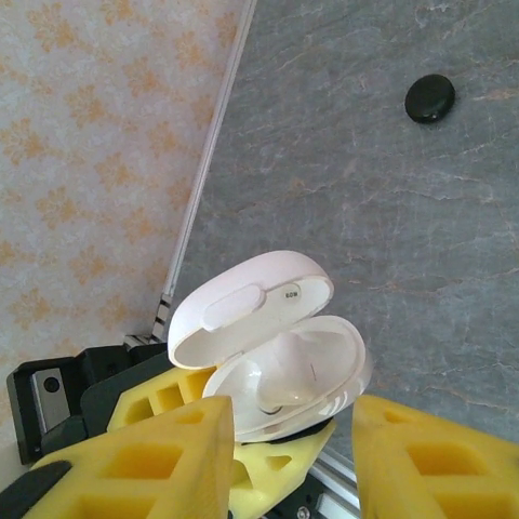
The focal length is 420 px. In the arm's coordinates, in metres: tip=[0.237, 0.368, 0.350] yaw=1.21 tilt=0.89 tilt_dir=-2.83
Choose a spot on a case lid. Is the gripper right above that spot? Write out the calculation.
Case lid: at (277, 289)
Going straight down, the gripper lands at: (342, 404)
Error right in the picture ≈ -0.005 m
Error up in the picture ≈ 0.028 m
Picture right, in the arm's axes = (cos(yaw), sin(yaw)) = (cos(1.21), sin(1.21)) = (0.353, 0.936)
Picture up, in the arm's axes = (-sin(yaw), cos(yaw)) = (-0.936, 0.353)
Move = error right * picture right + error up * picture up = -0.005 * (0.353, 0.936) + 0.028 * (-0.936, 0.353) = (-0.028, 0.005) m
Goal = tip + move = (0.237, 0.368) + (-0.028, 0.005) = (0.209, 0.373) m
Distance to move = sqrt((-0.028)^2 + 0.005^2) = 0.028 m
Lined up (within 0.02 m)? 0.028 >= 0.02, so no
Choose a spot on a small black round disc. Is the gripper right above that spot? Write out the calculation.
Small black round disc: at (430, 97)
Going straight down, the gripper lands at: (342, 404)
Error right in the picture ≈ -0.061 m (measured in the arm's xy plane; from this camera angle, the point appears right of the landing spot)
Error up in the picture ≈ 0.254 m
Picture right, in the arm's axes = (cos(yaw), sin(yaw)) = (cos(1.21), sin(1.21)) = (0.353, 0.936)
Picture up, in the arm's axes = (-sin(yaw), cos(yaw)) = (-0.936, 0.353)
Move = error right * picture right + error up * picture up = -0.061 * (0.353, 0.936) + 0.254 * (-0.936, 0.353) = (-0.259, 0.033) m
Goal = tip + move = (0.237, 0.368) + (-0.259, 0.033) = (-0.022, 0.401) m
Distance to move = sqrt((-0.259)^2 + 0.033^2) = 0.261 m
Lined up (within 0.02 m)? 0.261 >= 0.02, so no
